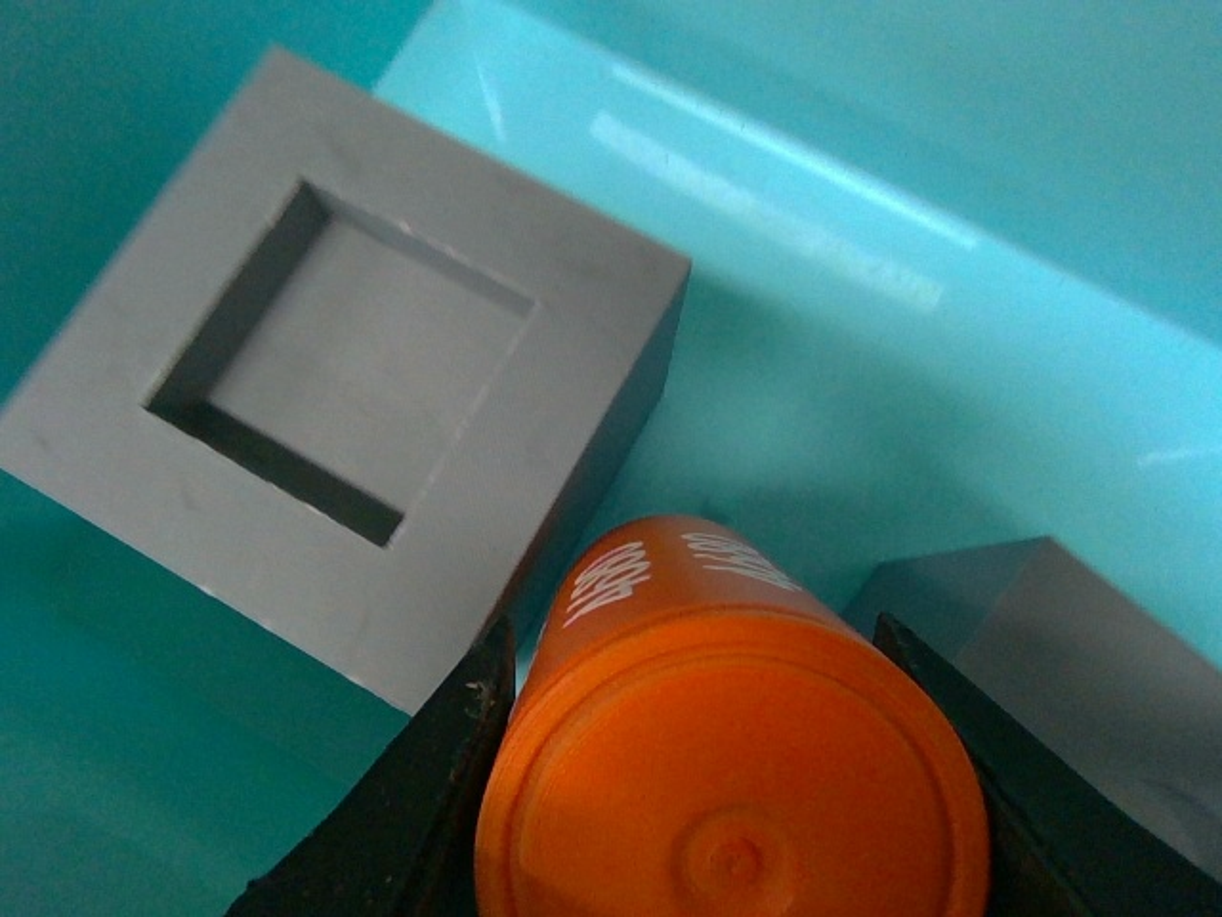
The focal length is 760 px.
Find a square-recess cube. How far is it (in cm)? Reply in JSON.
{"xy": [344, 373], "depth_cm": 12.7}
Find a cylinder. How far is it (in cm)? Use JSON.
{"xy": [736, 765], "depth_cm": 6.4}
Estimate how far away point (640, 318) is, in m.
0.12
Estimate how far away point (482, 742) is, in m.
0.07
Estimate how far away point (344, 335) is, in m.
0.13
